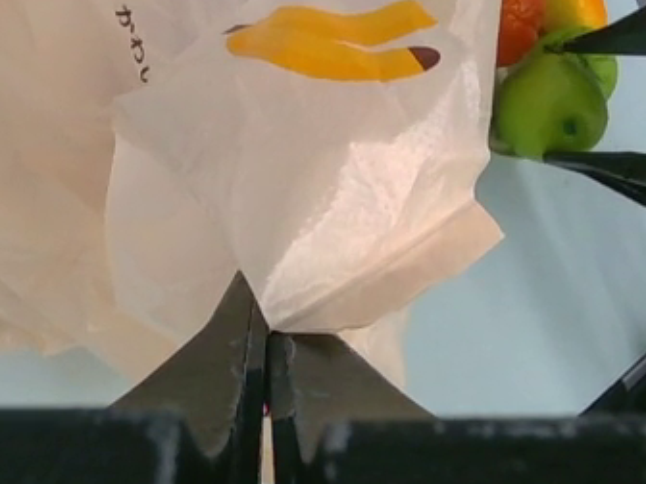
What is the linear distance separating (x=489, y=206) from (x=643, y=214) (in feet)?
0.751

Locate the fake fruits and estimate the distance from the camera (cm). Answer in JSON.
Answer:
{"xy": [521, 14], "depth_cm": 52.2}

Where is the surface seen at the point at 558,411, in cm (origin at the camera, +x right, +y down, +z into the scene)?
(17.4, 12.6, 57.8)

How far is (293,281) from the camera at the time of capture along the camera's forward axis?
0.342 ft

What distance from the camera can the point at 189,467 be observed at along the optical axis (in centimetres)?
4.2

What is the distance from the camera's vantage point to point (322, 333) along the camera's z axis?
0.109 m

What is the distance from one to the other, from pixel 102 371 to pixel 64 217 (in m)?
0.103

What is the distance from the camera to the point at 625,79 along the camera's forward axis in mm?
761

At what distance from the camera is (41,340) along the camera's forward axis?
0.333 metres

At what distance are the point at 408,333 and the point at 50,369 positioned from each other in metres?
0.236

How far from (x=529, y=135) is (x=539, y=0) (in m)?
0.096

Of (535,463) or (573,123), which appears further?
(573,123)

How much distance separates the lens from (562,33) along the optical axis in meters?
0.585

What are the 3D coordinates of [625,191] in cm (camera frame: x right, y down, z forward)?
(19.9, -3.4, 50.7)

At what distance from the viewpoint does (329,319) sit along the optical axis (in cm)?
10.8

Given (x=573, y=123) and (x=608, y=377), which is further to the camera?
(x=608, y=377)

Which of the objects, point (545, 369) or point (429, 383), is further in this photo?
point (545, 369)

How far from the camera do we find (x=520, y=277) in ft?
1.910

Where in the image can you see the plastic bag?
(175,52)
